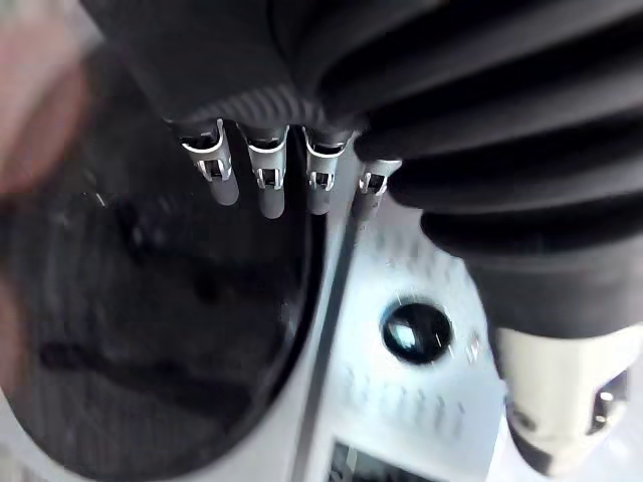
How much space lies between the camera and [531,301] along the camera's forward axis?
8.9 centimetres

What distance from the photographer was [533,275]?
8.1 cm

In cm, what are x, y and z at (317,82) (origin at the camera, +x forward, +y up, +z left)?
(6.2, 3.4, 0.2)

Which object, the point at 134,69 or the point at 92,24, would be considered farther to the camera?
the point at 92,24

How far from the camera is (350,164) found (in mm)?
223

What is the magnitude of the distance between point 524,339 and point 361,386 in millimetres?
127

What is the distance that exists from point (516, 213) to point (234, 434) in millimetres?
261

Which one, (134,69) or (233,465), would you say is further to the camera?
(233,465)

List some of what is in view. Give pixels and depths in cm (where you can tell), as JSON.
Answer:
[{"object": "dial", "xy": [416, 331], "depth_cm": 19.5}, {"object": "door glass", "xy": [152, 301]}]

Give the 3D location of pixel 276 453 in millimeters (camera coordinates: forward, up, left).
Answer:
(230, -153, 39)

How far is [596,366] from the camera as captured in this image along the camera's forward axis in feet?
0.310

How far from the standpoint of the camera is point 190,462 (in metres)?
0.255

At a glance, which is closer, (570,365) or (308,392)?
(570,365)

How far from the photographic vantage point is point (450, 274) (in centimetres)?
19.3

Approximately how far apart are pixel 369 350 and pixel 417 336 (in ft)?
0.109

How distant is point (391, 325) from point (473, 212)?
144 mm

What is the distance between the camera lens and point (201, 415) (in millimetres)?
255

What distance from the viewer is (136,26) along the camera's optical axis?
65 mm
